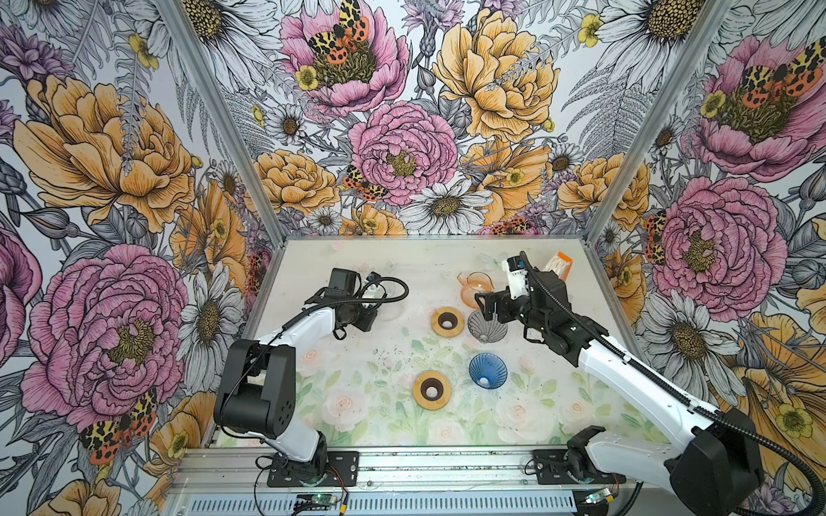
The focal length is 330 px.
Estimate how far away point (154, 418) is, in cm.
69.1
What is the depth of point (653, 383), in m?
0.473
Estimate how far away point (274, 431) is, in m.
0.455
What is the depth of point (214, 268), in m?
0.895
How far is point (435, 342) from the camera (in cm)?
96.5
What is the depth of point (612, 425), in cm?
81.6
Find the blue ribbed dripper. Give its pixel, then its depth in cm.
(488, 371), 88.3 cm
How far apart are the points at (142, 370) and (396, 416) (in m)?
0.558
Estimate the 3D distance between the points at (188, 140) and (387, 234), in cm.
67.3
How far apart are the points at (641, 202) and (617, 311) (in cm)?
35.8
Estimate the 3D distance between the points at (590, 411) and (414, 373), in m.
0.465
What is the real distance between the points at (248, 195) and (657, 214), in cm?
125.1
